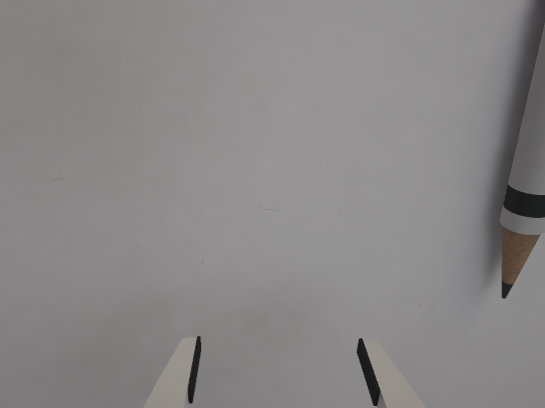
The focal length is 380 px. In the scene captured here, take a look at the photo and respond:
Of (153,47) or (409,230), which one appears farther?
(409,230)

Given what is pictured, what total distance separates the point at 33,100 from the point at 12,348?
121 millimetres

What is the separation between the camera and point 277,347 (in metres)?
0.18

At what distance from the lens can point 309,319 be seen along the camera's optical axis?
178 mm

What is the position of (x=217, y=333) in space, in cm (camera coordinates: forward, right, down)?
(17.8, -2.6, 6.1)

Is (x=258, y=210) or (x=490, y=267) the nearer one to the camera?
(x=258, y=210)

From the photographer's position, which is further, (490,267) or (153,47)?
(490,267)

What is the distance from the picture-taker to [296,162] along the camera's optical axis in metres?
0.14

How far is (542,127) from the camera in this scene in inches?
5.06

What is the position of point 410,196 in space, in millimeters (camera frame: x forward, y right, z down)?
(152, 54, -3)

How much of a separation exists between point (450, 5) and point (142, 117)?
0.353ft

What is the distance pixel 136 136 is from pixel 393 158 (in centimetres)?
9.5

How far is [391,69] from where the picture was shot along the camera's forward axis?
12.9 centimetres

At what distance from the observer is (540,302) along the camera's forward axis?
0.18 metres

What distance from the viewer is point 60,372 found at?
183mm

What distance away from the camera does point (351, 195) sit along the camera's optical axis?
0.491ft

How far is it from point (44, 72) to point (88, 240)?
6.6cm
